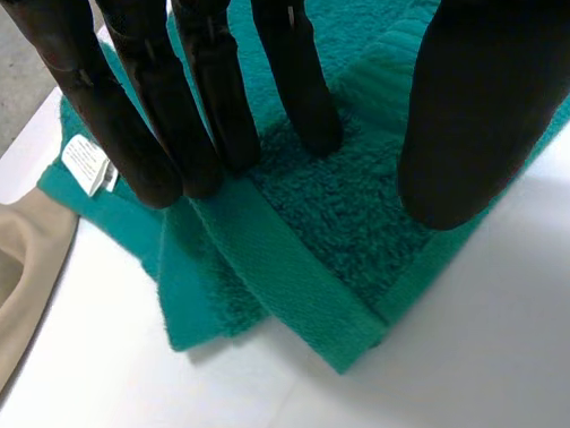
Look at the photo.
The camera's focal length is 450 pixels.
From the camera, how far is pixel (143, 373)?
roughly 162 mm
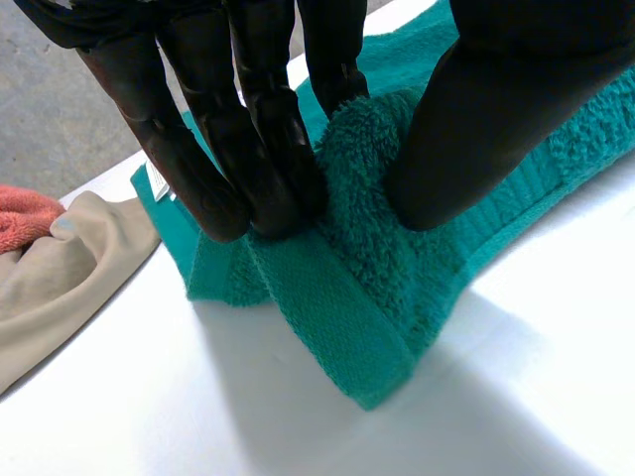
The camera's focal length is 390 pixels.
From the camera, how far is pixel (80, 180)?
roughly 544 mm
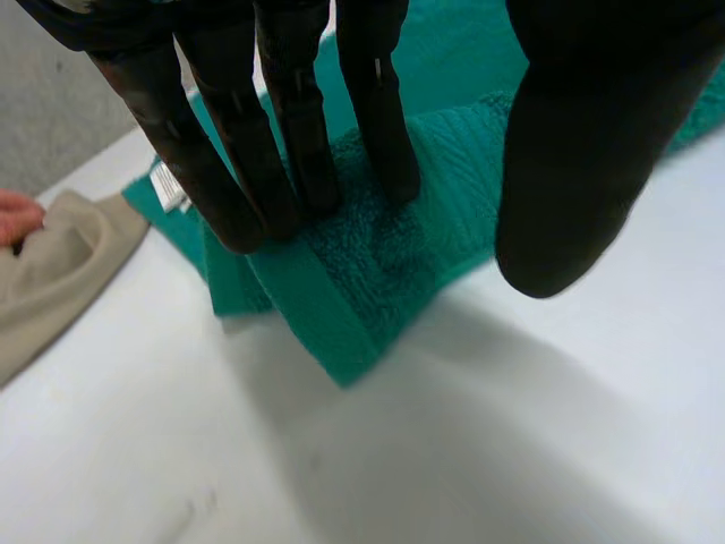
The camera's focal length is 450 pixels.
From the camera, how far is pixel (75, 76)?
roughly 552 mm
